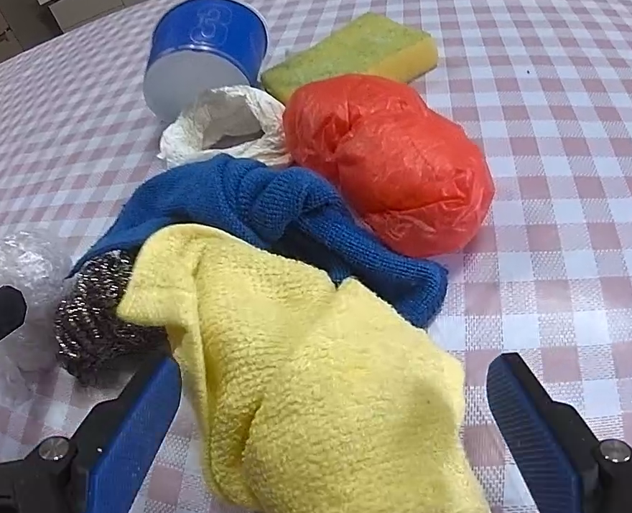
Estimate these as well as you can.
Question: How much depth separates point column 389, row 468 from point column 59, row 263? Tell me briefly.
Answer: It's 7.9 centimetres deeper.

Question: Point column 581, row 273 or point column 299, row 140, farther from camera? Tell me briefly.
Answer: Point column 299, row 140 lies farther out.

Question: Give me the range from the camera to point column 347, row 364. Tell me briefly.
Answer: Around 11.0 centimetres.

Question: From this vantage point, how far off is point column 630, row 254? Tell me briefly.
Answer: Approximately 15.5 centimetres.

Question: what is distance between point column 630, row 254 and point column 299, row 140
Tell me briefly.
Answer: It comes to 15.6 centimetres.

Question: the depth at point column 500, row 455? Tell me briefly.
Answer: Around 12.9 centimetres.

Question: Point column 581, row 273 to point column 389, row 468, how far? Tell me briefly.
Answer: About 11.8 centimetres, straight-line.

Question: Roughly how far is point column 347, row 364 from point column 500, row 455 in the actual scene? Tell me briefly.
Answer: Roughly 7.0 centimetres.

